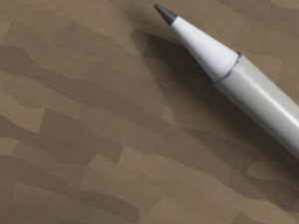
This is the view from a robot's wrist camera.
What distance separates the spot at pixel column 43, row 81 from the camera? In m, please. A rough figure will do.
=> From where the picture was taken, the spot at pixel column 43, row 81 is about 0.16 meters away.
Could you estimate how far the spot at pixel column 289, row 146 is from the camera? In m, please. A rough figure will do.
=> In camera coordinates, the spot at pixel column 289, row 146 has a depth of 0.15 meters.
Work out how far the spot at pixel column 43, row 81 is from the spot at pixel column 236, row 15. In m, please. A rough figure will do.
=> The segment joining the spot at pixel column 43, row 81 and the spot at pixel column 236, row 15 has a length of 0.07 meters.
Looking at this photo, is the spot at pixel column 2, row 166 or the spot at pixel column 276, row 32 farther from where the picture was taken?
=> Depth comparison of the spot at pixel column 2, row 166 and the spot at pixel column 276, row 32: the farther is the spot at pixel column 2, row 166.
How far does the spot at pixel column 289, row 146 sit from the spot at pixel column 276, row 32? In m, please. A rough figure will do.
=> The distance separating the spot at pixel column 276, row 32 and the spot at pixel column 289, row 146 is roughly 0.04 meters.
